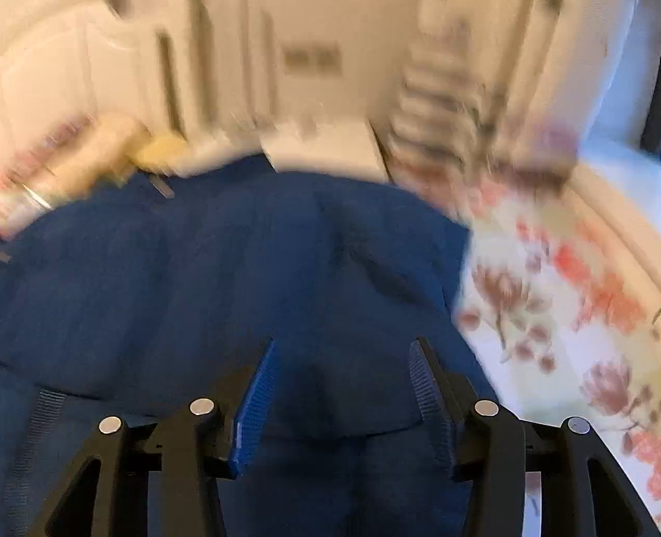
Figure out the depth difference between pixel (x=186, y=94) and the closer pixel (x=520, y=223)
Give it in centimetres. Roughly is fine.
55
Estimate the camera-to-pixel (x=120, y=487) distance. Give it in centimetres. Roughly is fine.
5
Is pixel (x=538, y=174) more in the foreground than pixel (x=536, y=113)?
no
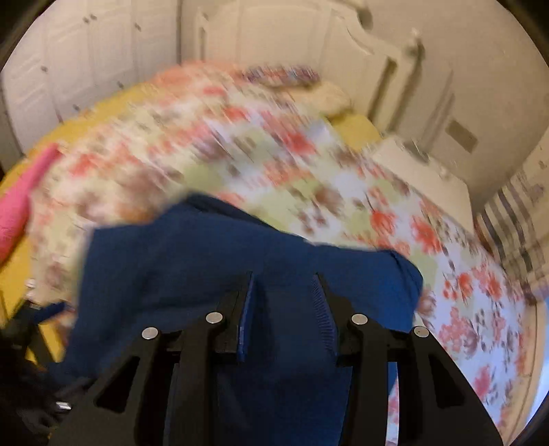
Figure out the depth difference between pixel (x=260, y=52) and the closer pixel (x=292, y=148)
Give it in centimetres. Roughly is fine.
58
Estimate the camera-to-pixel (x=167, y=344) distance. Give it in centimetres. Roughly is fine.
7
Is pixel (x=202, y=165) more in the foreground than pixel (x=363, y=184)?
yes
